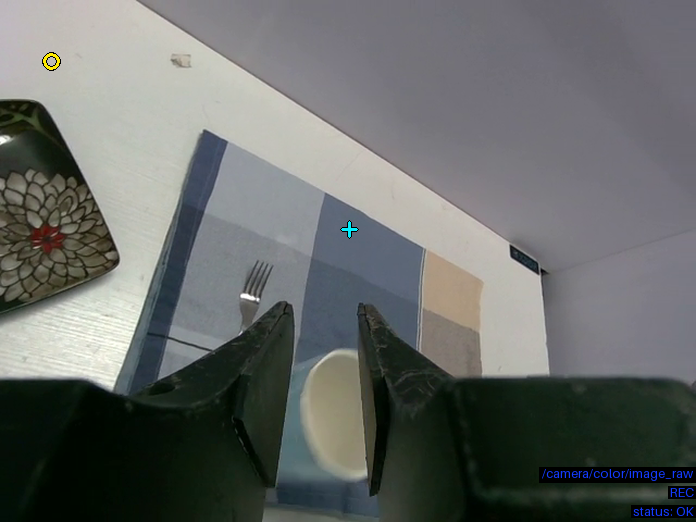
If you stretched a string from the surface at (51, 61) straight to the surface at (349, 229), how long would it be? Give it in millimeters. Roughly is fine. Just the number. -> 414
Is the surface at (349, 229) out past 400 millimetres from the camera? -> Yes.
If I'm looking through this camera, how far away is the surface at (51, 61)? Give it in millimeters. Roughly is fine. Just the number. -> 466
